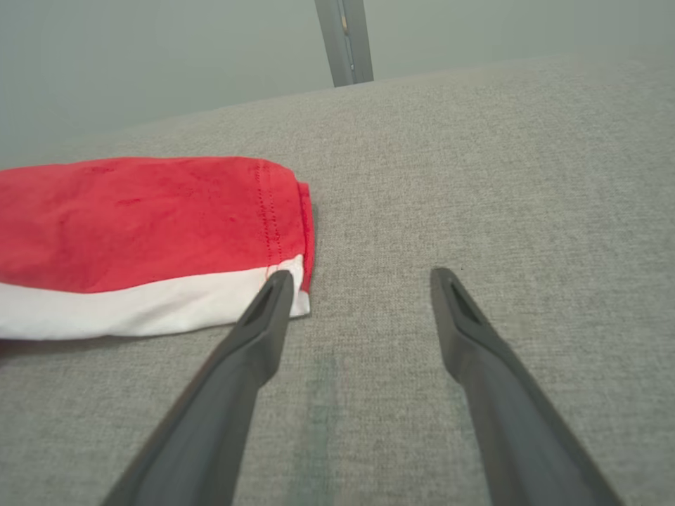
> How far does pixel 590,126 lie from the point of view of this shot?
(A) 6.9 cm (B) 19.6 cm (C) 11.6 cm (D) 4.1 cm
B
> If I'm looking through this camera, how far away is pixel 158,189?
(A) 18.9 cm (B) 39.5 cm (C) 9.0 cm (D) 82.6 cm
A
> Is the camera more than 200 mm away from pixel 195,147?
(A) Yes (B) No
A
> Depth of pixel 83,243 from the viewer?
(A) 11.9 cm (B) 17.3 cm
B
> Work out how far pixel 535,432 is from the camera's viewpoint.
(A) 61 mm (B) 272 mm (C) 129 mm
A
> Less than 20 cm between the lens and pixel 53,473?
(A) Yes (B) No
A
